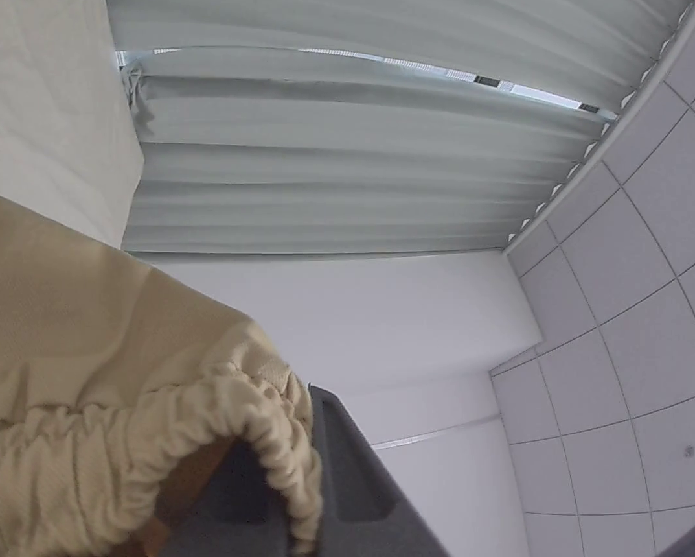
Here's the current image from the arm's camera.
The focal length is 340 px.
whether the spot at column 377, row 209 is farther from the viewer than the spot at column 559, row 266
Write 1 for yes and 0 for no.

0

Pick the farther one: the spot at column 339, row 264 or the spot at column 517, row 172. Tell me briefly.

The spot at column 339, row 264 is the farther one.

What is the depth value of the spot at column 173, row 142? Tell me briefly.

Close to 1.24 meters.

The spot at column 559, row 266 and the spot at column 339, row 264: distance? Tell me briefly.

1.58 meters

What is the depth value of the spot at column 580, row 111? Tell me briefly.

Its depth is about 1.52 meters.

